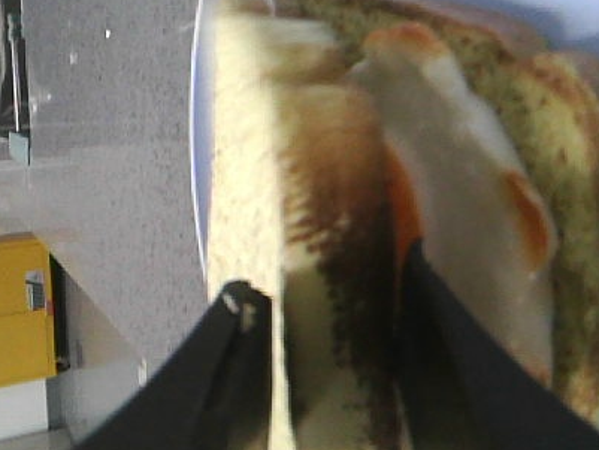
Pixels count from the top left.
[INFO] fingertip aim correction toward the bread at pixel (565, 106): 4 cm right / 3 cm up
